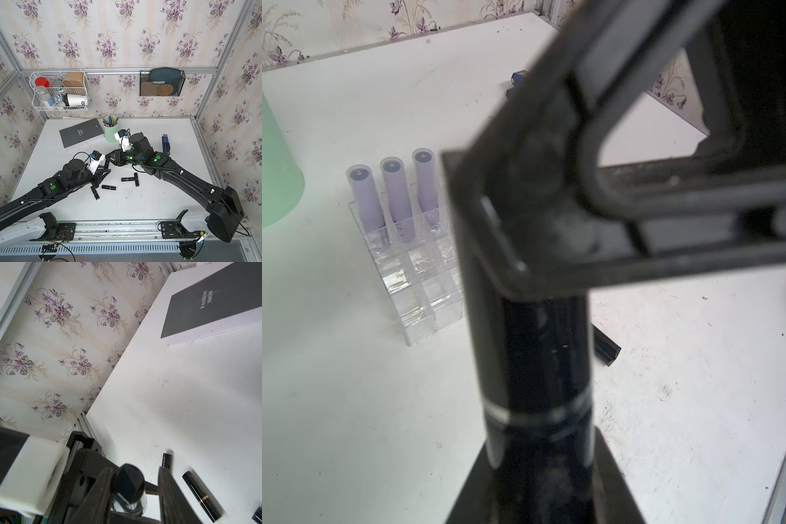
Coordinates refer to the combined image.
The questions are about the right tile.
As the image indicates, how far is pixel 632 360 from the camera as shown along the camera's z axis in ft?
1.05

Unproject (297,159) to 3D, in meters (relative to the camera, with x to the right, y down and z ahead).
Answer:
(-0.248, -0.106, 0.384)

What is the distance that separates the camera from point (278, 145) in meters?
0.32

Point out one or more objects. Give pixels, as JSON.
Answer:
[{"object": "black lipstick", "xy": [534, 351]}]

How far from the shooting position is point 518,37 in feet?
2.03

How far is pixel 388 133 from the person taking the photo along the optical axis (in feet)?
1.41

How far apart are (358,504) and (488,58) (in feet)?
1.89

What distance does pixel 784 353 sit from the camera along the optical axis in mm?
349

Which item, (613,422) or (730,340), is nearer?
(613,422)

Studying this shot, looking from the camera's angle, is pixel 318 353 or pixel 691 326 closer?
pixel 318 353

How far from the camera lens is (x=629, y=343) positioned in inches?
12.94

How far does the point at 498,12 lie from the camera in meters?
0.69

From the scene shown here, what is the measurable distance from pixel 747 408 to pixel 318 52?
70.9 cm

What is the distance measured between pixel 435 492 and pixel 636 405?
0.17m

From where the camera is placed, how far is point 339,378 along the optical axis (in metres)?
0.28

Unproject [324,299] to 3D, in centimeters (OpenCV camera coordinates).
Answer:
(-17.3, 3.0, 30.8)

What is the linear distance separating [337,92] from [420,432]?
41.6 cm

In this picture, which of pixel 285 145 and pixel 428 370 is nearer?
pixel 428 370
